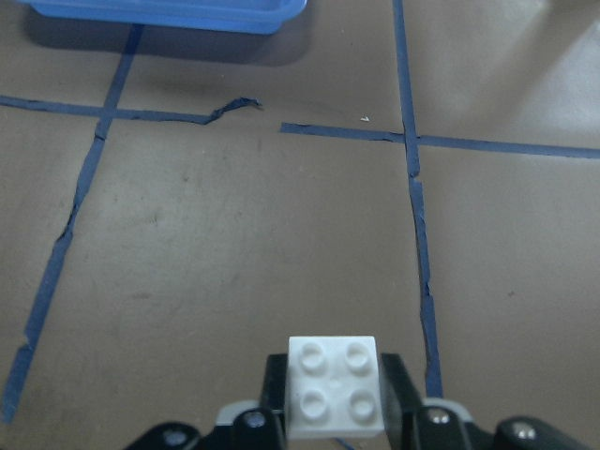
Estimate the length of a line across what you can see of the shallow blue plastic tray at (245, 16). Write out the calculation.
Real span ≈ 19.9 cm
Edges: (62, 16), (292, 16)
Apparent span = 292 − 62 = 230 px
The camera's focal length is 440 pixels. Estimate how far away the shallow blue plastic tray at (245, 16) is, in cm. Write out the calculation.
Distance = focal length × real span ÷ apparent span = 440 × 19.9 ÷ 230 = 38.1 cm
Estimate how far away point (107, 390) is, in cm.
24.4
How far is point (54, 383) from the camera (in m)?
0.244
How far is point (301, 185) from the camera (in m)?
0.321
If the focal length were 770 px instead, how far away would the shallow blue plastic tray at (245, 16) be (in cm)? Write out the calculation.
Distance = focal length × real span ÷ apparent span = 770 × 19.9 ÷ 230 = 66.6 cm
